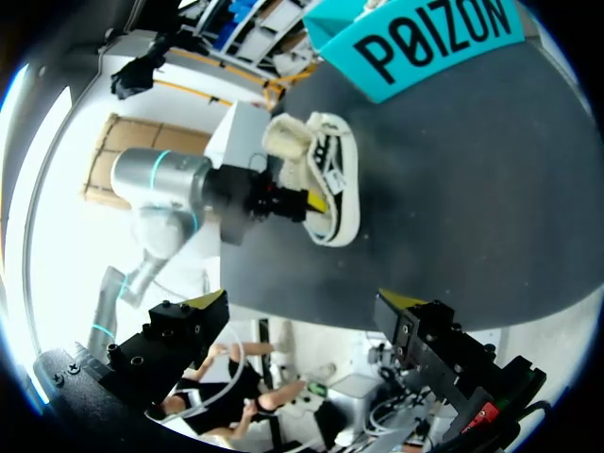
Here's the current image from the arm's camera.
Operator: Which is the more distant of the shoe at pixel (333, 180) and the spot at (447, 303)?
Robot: The shoe at pixel (333, 180)
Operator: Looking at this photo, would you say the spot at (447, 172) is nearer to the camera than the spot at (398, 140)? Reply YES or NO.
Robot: YES
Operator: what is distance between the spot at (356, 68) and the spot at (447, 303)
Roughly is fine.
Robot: 355 mm
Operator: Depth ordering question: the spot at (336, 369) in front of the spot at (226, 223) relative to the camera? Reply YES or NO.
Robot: NO
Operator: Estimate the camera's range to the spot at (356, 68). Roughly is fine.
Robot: 233 mm
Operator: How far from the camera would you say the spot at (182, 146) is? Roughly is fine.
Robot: 1415 mm
